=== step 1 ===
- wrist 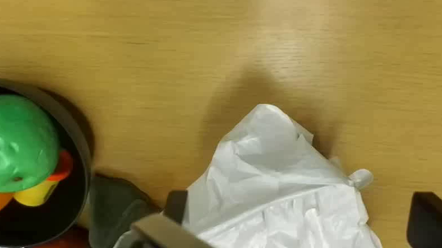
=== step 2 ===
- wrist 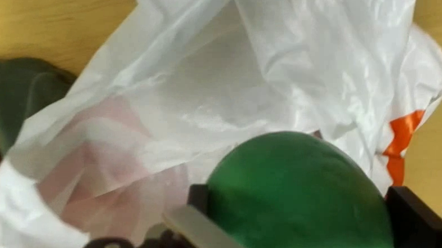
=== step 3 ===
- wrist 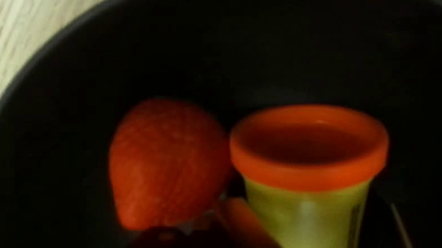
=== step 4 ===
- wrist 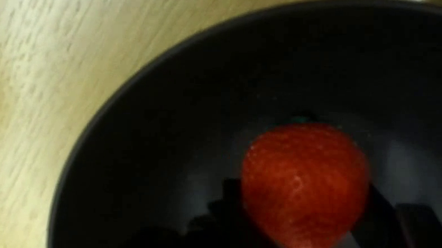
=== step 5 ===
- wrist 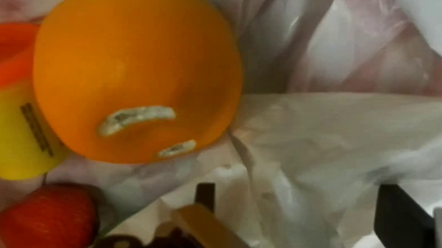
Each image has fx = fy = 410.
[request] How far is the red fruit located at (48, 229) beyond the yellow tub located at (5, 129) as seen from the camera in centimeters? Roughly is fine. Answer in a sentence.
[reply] The gap is 3 centimetres.
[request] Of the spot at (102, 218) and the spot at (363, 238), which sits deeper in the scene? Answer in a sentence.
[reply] The spot at (102, 218) is more distant.
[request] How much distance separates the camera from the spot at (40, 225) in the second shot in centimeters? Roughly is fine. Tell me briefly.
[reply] Estimated at 19 centimetres.
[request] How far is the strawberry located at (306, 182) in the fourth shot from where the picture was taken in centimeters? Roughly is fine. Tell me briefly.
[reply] About 13 centimetres from the camera.
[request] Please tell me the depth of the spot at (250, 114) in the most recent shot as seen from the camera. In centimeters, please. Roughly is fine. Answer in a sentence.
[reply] It's roughly 17 centimetres from the lens.
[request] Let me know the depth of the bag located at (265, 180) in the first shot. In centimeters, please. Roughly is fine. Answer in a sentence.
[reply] It's 32 centimetres away.
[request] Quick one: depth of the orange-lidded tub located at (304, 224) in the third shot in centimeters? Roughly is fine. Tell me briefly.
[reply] Roughly 13 centimetres from the viewpoint.
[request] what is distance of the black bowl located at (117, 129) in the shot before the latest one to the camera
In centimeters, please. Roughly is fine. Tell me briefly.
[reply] Somewhere near 12 centimetres.
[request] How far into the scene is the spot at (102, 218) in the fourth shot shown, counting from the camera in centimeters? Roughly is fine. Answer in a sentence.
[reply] It's about 14 centimetres away.
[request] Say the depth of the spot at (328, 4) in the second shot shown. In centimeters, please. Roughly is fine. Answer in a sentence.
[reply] It's 21 centimetres away.
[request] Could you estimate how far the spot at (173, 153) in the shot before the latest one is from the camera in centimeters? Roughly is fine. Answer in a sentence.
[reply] It's 16 centimetres away.
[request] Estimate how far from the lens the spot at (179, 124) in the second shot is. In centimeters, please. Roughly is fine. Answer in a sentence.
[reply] I'd estimate 28 centimetres.
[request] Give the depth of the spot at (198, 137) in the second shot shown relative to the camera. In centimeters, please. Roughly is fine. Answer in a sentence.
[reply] It's 28 centimetres away.
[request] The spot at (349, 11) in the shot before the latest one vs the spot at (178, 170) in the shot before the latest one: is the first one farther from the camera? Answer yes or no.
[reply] no
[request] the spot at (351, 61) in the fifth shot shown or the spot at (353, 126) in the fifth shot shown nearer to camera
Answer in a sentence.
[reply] That's the spot at (353, 126) in the fifth shot shown.
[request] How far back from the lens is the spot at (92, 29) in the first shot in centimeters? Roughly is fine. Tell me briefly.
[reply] 39 centimetres or so.
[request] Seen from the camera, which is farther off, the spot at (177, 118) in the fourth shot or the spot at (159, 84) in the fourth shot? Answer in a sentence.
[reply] The spot at (177, 118) in the fourth shot is further away.
